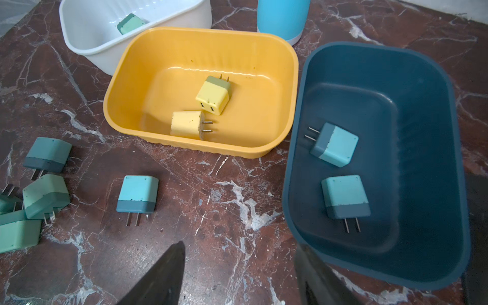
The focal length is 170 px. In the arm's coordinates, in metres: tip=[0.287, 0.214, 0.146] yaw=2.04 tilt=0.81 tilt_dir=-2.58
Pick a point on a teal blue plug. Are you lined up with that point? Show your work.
Teal blue plug: at (138, 195)
Going straight down, the gripper lands at: (249, 232)
Error right in the image ≈ -0.144 m
Error up in the image ≈ 0.041 m
Image right, in the arm's axes = (cos(yaw), sin(yaw)) = (cos(2.04), sin(2.04)) = (-0.452, 0.892)
Image up, in the arm's axes = (-sin(yaw), cos(yaw)) = (-0.892, -0.452)
Move = error right * image right + error up * image up = -0.144 * (-0.452, 0.892) + 0.041 * (-0.892, -0.452) = (0.029, -0.147) m
Target = tip + move = (0.287, 0.214) + (0.029, -0.147) = (0.316, 0.067) m
Distance to move = sqrt(0.029^2 + (-0.147)^2) = 0.150 m
Lined up (within 0.02 m)? 0.150 >= 0.02, so no
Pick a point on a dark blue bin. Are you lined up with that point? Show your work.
Dark blue bin: at (380, 91)
Going straight down, the gripper lands at: (249, 232)
Error right in the image ≈ 0.200 m
Error up in the image ≈ 0.187 m
Image right, in the arm's axes = (cos(yaw), sin(yaw)) = (cos(2.04), sin(2.04)) = (-0.452, 0.892)
Image up, in the arm's axes = (-sin(yaw), cos(yaw)) = (-0.892, -0.452)
Move = error right * image right + error up * image up = 0.200 * (-0.452, 0.892) + 0.187 * (-0.892, -0.452) = (-0.257, 0.094) m
Target = tip + move = (0.287, 0.214) + (-0.257, 0.094) = (0.030, 0.308) m
Distance to move = sqrt((-0.257)^2 + 0.094^2) = 0.274 m
Lined up (within 0.02 m)? 0.274 >= 0.02, so no
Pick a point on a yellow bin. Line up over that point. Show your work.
Yellow bin: at (170, 58)
Going straight down, the gripper lands at: (249, 232)
Error right in the image ≈ -0.131 m
Error up in the image ≈ 0.255 m
Image right, in the arm's axes = (cos(yaw), sin(yaw)) = (cos(2.04), sin(2.04)) = (-0.452, 0.892)
Image up, in the arm's axes = (-sin(yaw), cos(yaw)) = (-0.892, -0.452)
Move = error right * image right + error up * image up = -0.131 * (-0.452, 0.892) + 0.255 * (-0.892, -0.452) = (-0.168, -0.232) m
Target = tip + move = (0.287, 0.214) + (-0.168, -0.232) = (0.119, -0.018) m
Distance to move = sqrt((-0.168)^2 + (-0.232)^2) = 0.286 m
Lined up before moving (within 0.02 m)? 0.286 >= 0.02, so no
